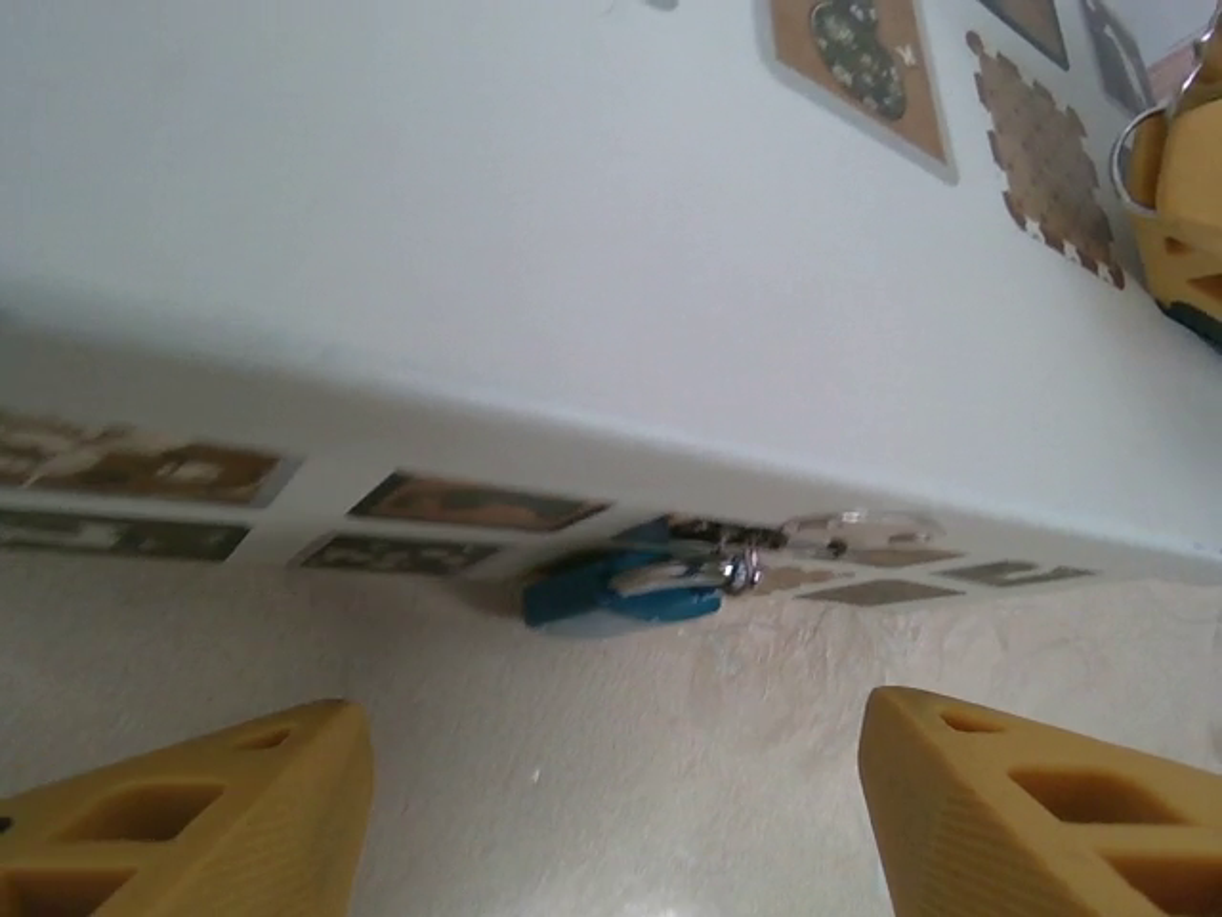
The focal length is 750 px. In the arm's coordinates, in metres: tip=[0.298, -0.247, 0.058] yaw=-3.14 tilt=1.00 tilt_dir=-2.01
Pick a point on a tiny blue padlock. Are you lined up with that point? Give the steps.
Tiny blue padlock: pixel (621, 589)
Spot straight below the gripper: (467, 736)
Offset right in the picture ≈ 0.009 m
Offset up in the picture ≈ 0.020 m
Picture right, in the arm's axes = (cos(yaw), sin(yaw)) = (cos(-3.14), sin(-3.14)) = (-1.000, -0.002)
Picture up, in the arm's axes = (-sin(yaw), cos(yaw)) = (0.002, -1.000)
Move = offset right × picture right + offset up × picture up = 0.009 × (-1.000, -0.002) + 0.020 × (0.002, -1.000) = (-0.009, -0.020) m
Target = tip + move = (0.298, -0.247) + (-0.009, -0.020) = (0.289, -0.267) m
Distance to move = √((-0.009)² + (-0.020)²) = 0.022 m
Lined up (within 0.02 m)? 0.022 ≥ 0.02, so no
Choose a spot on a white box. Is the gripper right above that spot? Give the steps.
White box: pixel (476, 232)
Spot straight below the gripper: (467, 736)
Offset right in the picture ≈ -0.039 m
Offset up in the picture ≈ 0.031 m
Picture right, in the arm's axes = (cos(yaw), sin(yaw)) = (cos(-3.14), sin(-3.14)) = (-1.000, -0.002)
Picture up, in the arm's axes = (-sin(yaw), cos(yaw)) = (0.002, -1.000)
Move = offset right × picture right + offset up × picture up = -0.039 × (-1.000, -0.002) + 0.031 × (0.002, -1.000) = (0.039, -0.031) m
Target = tip + move = (0.298, -0.247) + (0.039, -0.031) = (0.337, -0.278) m
Distance to move = √(0.039² + (-0.031)²) = 0.050 m
Lined up (within 0.02 m)? 0.050 ≥ 0.02, so no
